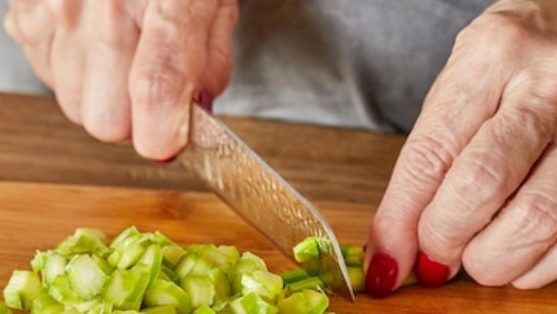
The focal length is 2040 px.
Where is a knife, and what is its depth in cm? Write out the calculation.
Location: (260, 195)
Opposite edges: (189, 126), (353, 296)
Apparent size = sqrt((353 - 189)^2 + (296 - 126)^2) = 236 px
True size ≈ 10.5 cm
Depth = focal length * true size / apparent size = 2040 * 10.5 / 236 = 90.8 cm
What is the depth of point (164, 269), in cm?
83.9
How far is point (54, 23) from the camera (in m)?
0.977
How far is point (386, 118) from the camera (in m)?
1.073
